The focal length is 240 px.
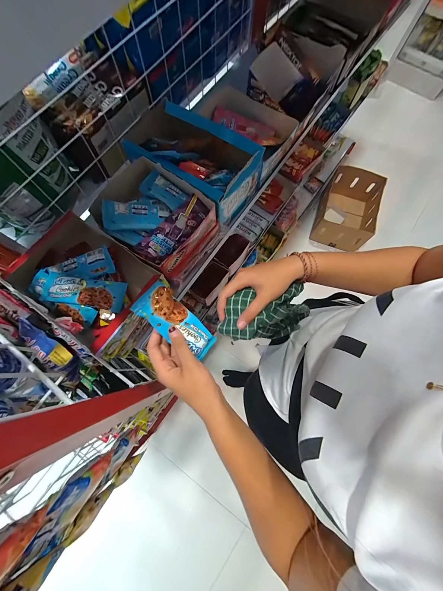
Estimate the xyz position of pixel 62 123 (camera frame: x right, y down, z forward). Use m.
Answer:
(-0.298, -0.320, 0.439)

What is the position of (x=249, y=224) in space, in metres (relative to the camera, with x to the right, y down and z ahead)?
(0.106, -0.272, 0.915)

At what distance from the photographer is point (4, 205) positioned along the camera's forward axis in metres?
0.39

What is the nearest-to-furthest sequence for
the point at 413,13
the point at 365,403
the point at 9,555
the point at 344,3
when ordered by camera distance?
the point at 9,555 < the point at 365,403 < the point at 344,3 < the point at 413,13

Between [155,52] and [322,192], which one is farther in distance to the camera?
[322,192]

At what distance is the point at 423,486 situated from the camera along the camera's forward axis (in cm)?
15.2

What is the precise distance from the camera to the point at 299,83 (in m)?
0.53

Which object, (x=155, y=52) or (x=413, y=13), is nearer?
(x=155, y=52)

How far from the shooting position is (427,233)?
6.313 feet

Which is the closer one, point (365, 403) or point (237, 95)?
point (365, 403)

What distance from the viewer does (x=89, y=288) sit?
371mm

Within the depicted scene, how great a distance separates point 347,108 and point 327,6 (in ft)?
1.90

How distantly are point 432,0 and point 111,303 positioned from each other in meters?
2.36

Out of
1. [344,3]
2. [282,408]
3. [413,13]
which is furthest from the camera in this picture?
[413,13]

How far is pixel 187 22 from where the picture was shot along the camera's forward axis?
488mm

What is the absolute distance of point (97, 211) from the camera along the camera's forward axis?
394mm

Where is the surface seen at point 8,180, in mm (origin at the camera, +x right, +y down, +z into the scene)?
(-342, -184, 372)

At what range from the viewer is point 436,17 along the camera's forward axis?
1.45 meters

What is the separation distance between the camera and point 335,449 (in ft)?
0.67

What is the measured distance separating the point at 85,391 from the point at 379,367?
0.52 m

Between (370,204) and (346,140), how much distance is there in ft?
1.42

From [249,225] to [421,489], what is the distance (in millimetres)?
857

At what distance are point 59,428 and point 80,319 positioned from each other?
264 millimetres
